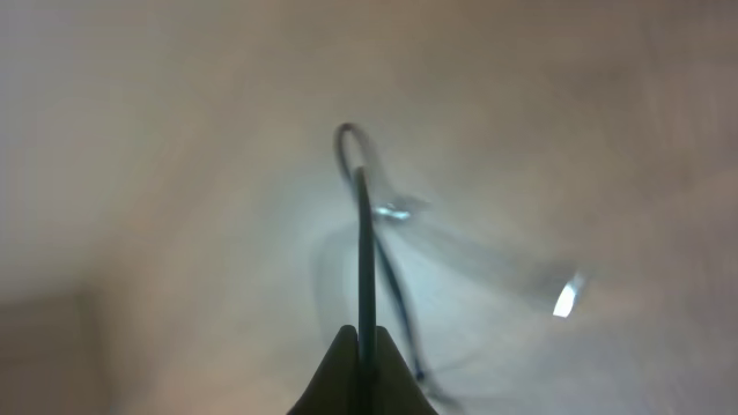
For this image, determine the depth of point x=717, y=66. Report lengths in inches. 6.0 inches.
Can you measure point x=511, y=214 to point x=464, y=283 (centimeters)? 5.3 centimeters.
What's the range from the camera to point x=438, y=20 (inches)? 8.9 inches.
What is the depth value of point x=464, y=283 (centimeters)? 23.2 centimeters.
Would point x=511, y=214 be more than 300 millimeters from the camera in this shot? No.
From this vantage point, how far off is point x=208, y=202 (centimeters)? 41.5 centimeters.
